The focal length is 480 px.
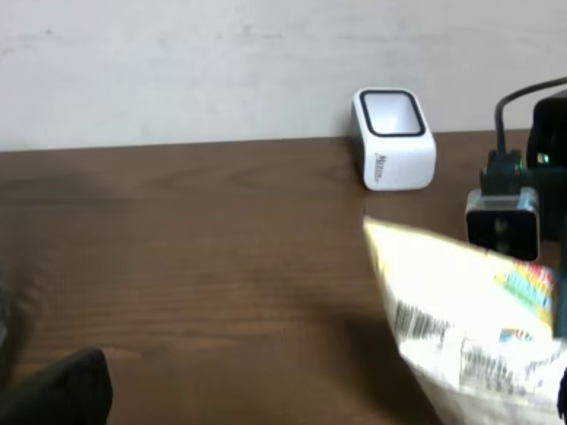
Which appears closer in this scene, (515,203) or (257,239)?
(515,203)

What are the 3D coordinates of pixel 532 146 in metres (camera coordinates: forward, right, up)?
(0.318, 0.176, 0.047)

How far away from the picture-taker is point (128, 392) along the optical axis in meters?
0.345

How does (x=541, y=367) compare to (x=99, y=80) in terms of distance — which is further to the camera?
(x=99, y=80)

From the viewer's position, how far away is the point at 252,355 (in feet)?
1.214

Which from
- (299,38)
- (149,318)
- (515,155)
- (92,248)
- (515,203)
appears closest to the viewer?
(515,203)

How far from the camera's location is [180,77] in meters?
0.604

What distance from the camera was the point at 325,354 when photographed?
371mm

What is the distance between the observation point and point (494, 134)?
0.700 metres

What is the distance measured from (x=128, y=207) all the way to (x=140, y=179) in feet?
0.189

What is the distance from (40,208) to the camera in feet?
1.721

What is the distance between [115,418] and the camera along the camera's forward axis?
1.080ft

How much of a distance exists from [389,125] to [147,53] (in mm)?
302

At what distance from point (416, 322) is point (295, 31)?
18.66 inches

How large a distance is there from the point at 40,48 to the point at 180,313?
369 mm

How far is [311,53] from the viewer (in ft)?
1.986

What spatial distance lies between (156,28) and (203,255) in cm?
28.6

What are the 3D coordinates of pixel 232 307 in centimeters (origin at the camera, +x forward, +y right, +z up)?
(41.1, -4.2, -8.1)

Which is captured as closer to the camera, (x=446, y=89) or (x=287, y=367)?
(x=287, y=367)

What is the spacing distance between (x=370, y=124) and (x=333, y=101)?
0.370 ft

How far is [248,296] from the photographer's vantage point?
42.2 centimetres

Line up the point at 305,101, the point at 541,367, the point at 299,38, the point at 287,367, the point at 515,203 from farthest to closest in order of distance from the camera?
the point at 305,101 → the point at 299,38 → the point at 287,367 → the point at 515,203 → the point at 541,367

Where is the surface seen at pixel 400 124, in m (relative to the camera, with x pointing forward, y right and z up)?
(0.554, 0.140, 0.105)
